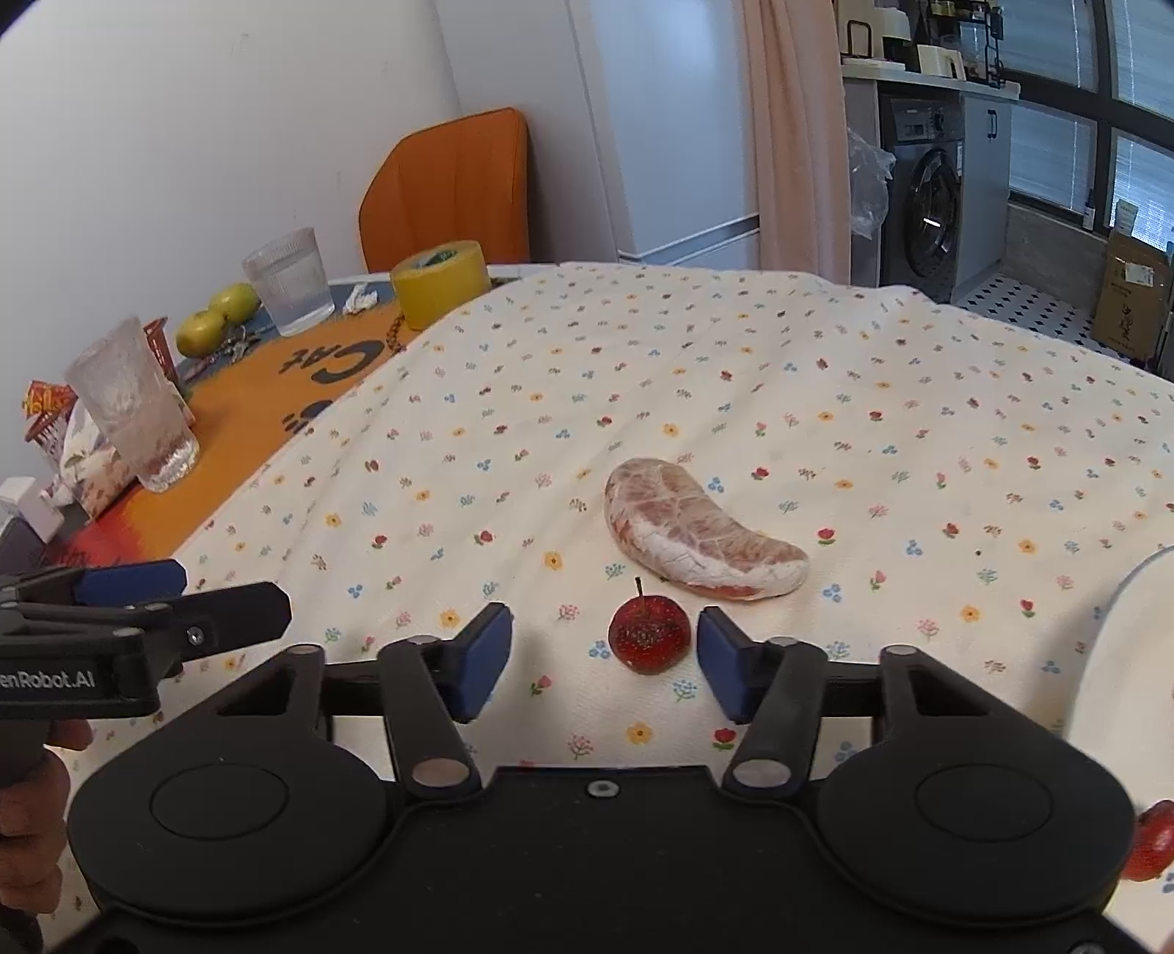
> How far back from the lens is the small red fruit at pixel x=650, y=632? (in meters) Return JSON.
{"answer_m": 0.16}
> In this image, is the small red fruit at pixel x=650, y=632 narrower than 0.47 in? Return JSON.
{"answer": false}
